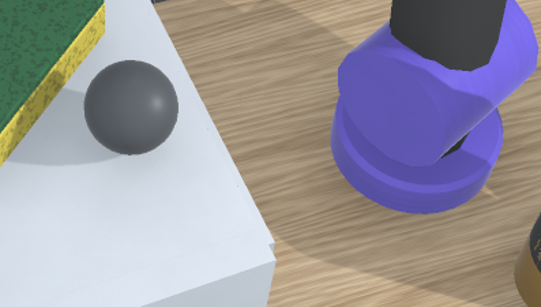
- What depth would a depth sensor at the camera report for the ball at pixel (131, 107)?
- 59.0cm
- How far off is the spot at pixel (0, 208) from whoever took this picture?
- 59.9cm
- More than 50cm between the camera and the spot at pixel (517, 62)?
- Yes
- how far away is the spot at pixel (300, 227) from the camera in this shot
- 90.3cm
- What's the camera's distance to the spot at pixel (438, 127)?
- 82.7cm
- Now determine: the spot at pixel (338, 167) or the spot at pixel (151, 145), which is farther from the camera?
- The spot at pixel (338, 167)
